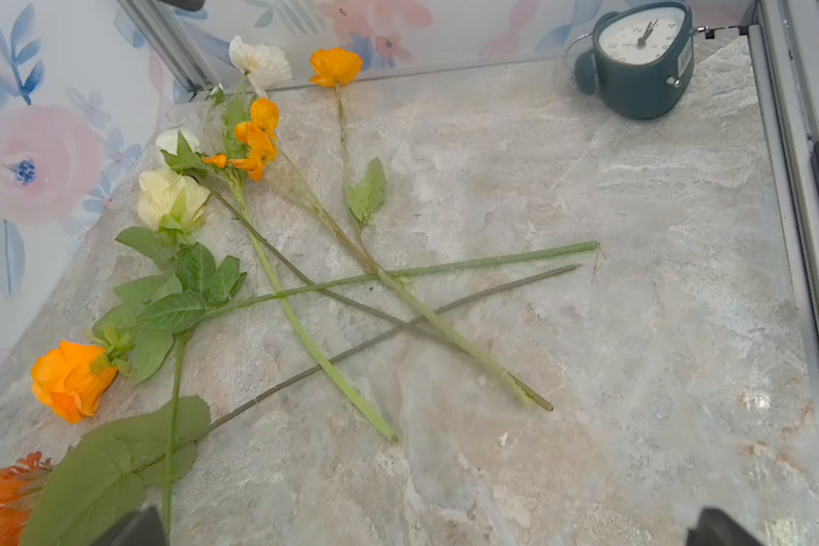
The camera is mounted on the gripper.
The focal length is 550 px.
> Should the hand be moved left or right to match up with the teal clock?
My answer: right.
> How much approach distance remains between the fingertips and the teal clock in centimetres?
Roughly 39.5 cm ahead of the tips.
